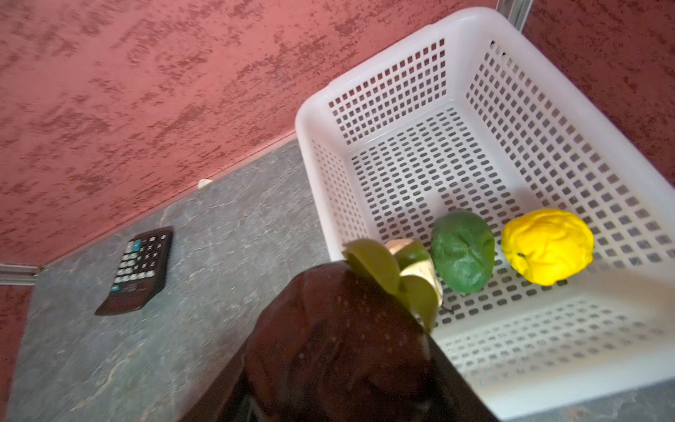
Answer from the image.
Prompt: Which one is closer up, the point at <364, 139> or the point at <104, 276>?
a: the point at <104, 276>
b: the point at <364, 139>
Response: b

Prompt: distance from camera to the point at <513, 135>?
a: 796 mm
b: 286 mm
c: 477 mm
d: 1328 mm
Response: b

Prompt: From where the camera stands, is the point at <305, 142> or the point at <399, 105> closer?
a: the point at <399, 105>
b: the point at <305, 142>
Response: b

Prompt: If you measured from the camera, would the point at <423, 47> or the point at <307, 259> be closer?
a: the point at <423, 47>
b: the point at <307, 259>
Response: a

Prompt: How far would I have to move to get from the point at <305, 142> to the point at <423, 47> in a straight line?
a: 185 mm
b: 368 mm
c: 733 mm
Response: a

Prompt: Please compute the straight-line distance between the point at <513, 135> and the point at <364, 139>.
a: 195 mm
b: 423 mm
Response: a

